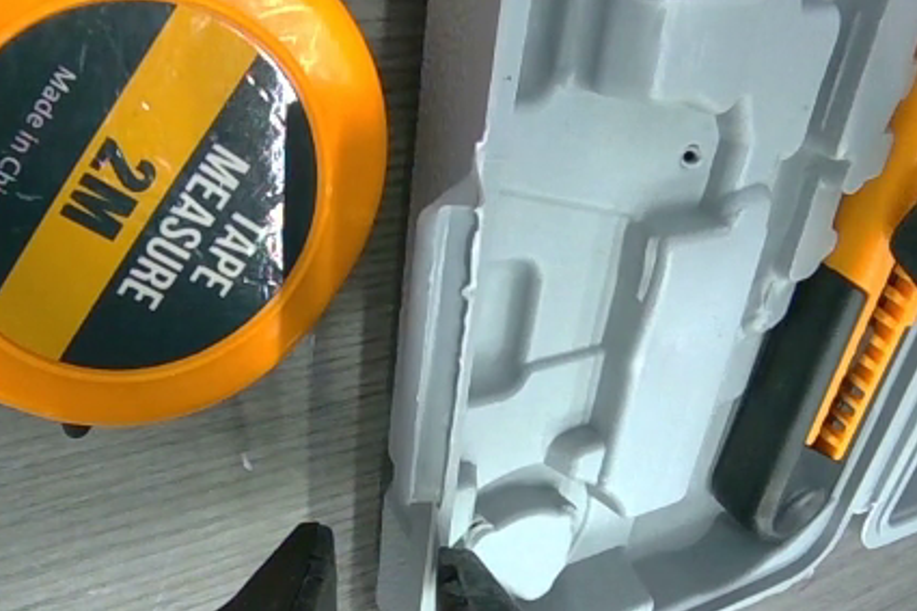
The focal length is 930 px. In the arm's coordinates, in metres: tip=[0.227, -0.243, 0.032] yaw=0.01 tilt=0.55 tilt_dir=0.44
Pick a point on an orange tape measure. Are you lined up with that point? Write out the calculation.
Orange tape measure: at (59, 221)
Going straight down, the gripper lands at: (321, 480)
Offset right in the image: about -0.036 m
Offset up in the image: about 0.064 m
Image right, in the arm's axes = (cos(yaw), sin(yaw)) = (cos(0.01), sin(0.01)) = (1.000, 0.010)
Image up, in the arm's axes = (-sin(yaw), cos(yaw)) = (-0.010, 1.000)
Move = offset right * image right + offset up * image up = -0.036 * (1.000, 0.010) + 0.064 * (-0.010, 1.000) = (-0.037, 0.064) m
Target = tip + move = (0.227, -0.243) + (-0.037, 0.064) = (0.190, -0.179) m
Length of the move = sqrt((-0.037)^2 + 0.064^2) = 0.074 m
Lined up (within 0.02 m)? 0.074 >= 0.02, so no
